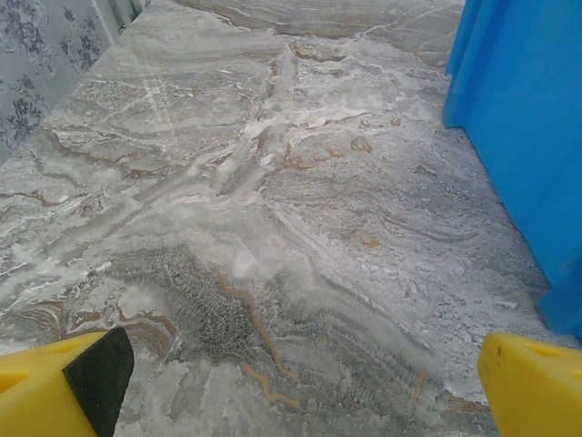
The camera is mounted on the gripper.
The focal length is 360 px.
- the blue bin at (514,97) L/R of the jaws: right
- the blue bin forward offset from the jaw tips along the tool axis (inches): 4.3
